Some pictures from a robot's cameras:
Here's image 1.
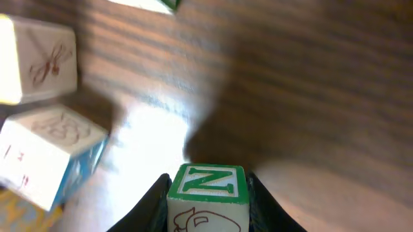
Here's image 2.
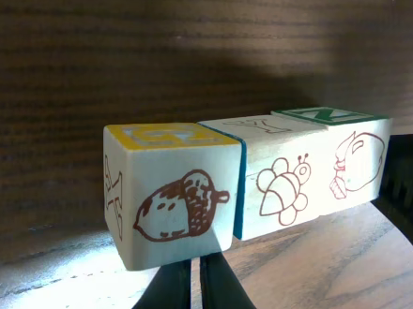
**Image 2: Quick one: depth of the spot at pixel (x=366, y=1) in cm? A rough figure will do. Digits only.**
12

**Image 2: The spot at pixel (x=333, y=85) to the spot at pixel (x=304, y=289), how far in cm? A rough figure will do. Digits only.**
10

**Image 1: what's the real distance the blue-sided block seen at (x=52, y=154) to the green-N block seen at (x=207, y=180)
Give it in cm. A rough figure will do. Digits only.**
6

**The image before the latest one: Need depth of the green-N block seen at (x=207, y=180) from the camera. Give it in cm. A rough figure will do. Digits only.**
9

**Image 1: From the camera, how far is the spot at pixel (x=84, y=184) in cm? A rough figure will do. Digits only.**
12

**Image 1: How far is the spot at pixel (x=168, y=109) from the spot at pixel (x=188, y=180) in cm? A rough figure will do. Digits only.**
4

